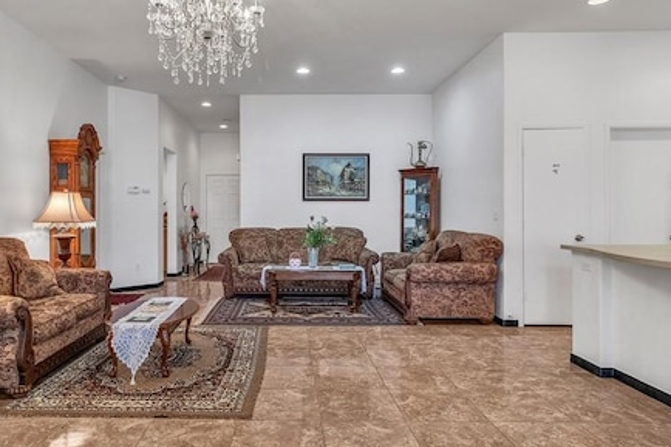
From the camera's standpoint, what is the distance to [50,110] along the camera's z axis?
480 cm

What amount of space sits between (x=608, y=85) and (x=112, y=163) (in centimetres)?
617

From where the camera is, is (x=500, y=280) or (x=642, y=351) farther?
(x=500, y=280)

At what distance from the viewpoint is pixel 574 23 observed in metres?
4.77

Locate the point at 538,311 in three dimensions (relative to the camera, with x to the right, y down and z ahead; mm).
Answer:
(2068, 905, 5115)

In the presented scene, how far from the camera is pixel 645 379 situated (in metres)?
3.38

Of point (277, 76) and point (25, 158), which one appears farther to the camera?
point (277, 76)

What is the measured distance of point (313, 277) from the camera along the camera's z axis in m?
5.30

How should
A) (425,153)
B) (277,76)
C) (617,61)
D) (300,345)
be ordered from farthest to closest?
(425,153) > (277,76) > (617,61) > (300,345)

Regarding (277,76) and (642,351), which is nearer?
(642,351)

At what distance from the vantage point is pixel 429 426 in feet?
8.77

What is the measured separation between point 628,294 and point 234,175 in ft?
26.6

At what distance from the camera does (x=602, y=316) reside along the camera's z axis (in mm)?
3671

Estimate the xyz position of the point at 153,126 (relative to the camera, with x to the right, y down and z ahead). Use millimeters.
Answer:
(-2787, -1493, 6768)

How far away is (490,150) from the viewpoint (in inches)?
209

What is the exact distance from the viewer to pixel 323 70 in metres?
5.93

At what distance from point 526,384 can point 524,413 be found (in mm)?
542

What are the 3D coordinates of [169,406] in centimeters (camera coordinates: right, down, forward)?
(-102, 111, 274)

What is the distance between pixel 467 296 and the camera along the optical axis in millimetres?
5144

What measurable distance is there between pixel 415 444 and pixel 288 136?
17.6 ft

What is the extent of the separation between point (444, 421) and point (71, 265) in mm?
4029

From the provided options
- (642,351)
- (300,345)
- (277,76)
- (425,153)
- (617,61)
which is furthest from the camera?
(425,153)

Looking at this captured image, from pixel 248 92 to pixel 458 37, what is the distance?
10.4 ft
